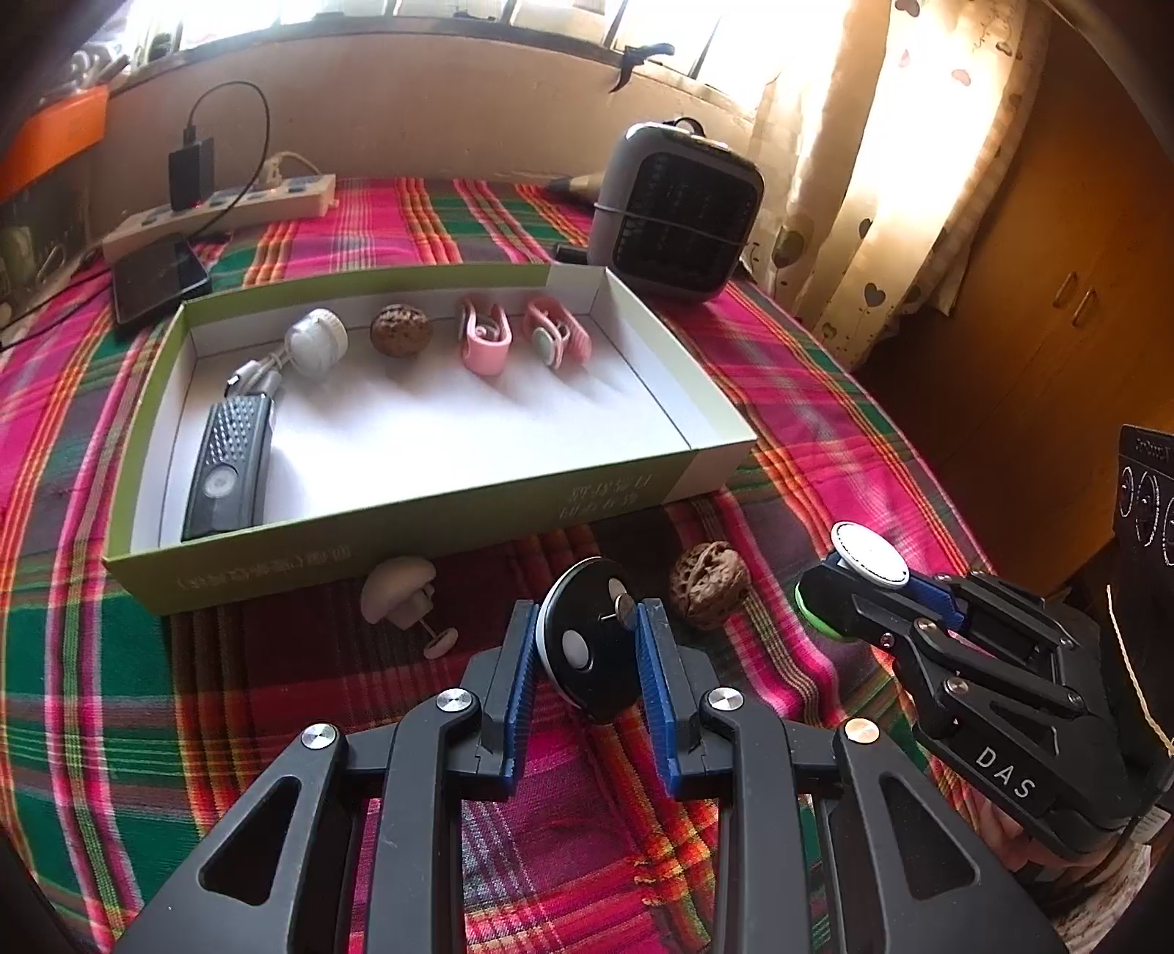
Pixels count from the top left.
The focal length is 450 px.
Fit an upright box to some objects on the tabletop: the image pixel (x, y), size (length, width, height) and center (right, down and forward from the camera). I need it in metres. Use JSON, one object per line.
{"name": "white mushroom-shaped knob", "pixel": [400, 591], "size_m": [0.029, 0.021, 0.022], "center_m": [-0.050, 0.038, 0.121]}

